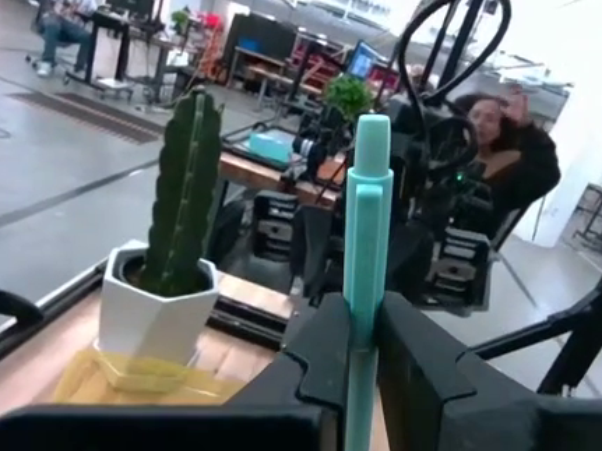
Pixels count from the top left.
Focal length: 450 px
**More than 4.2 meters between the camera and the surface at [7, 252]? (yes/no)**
No.

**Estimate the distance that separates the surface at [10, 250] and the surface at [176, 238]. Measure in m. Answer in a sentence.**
The Euclidean distance from the surface at [10, 250] to the surface at [176, 238] measures 2.14 meters.

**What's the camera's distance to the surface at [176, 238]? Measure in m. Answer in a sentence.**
The distance between the camera and the surface at [176, 238] comes out to 0.53 meters.

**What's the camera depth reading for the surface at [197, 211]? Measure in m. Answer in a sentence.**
The surface at [197, 211] is at a depth of 0.54 meters.

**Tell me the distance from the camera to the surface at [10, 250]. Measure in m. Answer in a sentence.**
Seen from the camera, the surface at [10, 250] lies at a depth of 2.25 meters.

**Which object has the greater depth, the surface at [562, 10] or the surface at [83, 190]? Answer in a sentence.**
Of the surface at [562, 10] and the surface at [83, 190], the one with the larger depth is the surface at [562, 10].

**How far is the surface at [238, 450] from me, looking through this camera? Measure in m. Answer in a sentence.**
Relative to the camera, the surface at [238, 450] sits at a depth of 0.03 meters.

